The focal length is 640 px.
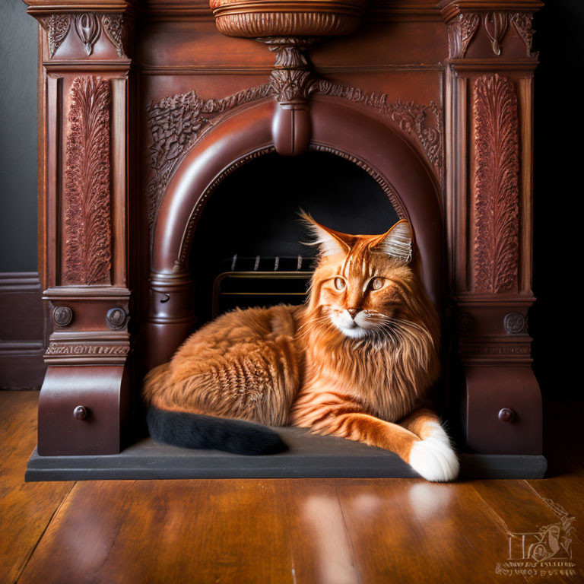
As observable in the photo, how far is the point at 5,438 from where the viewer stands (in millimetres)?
2373

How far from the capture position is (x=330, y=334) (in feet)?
7.02

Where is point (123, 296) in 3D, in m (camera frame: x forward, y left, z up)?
(2.16, 0.57, -0.02)

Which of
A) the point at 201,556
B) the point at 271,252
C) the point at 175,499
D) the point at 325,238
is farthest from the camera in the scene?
the point at 271,252

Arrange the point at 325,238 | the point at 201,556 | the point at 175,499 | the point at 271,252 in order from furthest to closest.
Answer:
the point at 271,252
the point at 325,238
the point at 175,499
the point at 201,556

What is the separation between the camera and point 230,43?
2221 mm

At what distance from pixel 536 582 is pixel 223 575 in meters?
0.72

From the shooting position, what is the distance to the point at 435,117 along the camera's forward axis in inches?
88.0

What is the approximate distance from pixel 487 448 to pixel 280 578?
935mm

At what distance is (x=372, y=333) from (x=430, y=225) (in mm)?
441

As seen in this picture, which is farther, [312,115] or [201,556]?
[312,115]

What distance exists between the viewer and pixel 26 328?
293 cm

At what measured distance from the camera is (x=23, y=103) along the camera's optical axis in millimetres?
2871

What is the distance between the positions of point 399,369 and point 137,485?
0.91 metres

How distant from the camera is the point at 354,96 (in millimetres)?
2236

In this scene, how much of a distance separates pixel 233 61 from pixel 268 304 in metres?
1.00

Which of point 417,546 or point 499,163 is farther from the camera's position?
point 499,163

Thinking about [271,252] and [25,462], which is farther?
[271,252]

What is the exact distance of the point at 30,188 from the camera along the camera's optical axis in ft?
9.50

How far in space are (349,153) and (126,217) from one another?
80 centimetres

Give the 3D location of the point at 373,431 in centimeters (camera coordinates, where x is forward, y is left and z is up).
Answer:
(205, -26, -45)

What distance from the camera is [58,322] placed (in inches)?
84.9

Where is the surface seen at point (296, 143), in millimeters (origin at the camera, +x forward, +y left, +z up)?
(2230, -15, 521)
